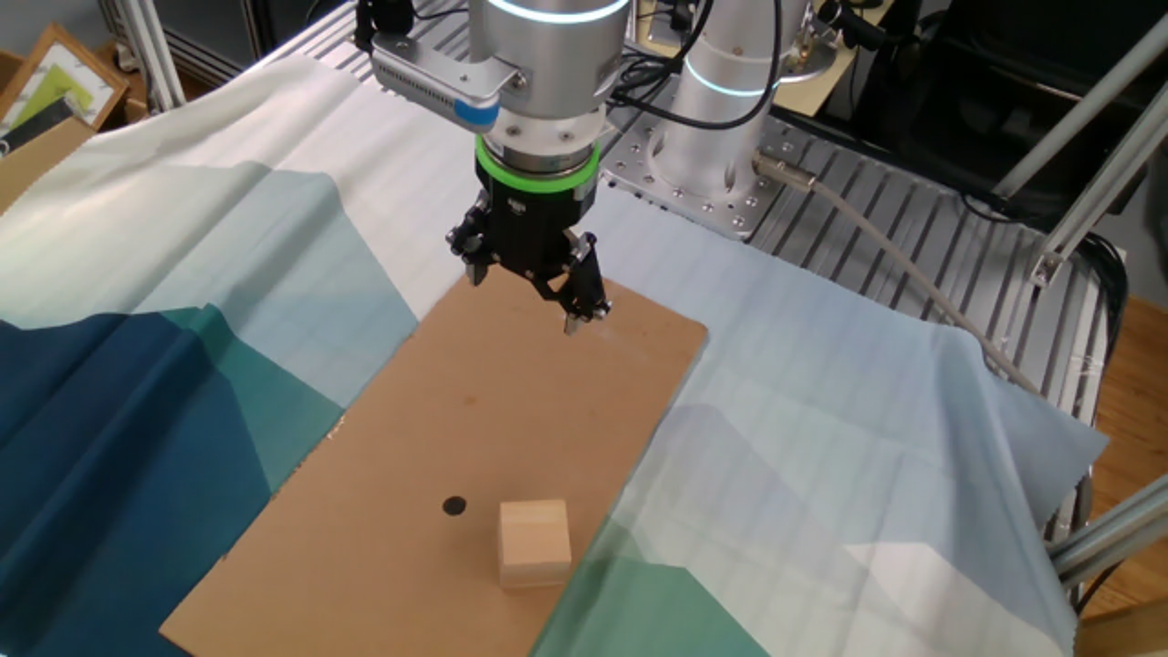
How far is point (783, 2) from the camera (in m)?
0.93
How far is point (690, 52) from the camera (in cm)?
104.0
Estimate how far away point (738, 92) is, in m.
1.02
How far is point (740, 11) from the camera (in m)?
0.94
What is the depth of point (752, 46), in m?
0.97
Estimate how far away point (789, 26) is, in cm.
95.7
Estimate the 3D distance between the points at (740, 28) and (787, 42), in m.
0.07
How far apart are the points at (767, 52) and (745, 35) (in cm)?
3.7
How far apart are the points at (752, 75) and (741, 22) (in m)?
0.07
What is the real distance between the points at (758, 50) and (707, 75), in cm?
7.3
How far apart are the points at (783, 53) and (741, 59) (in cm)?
5.5
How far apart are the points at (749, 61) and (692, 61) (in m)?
0.08
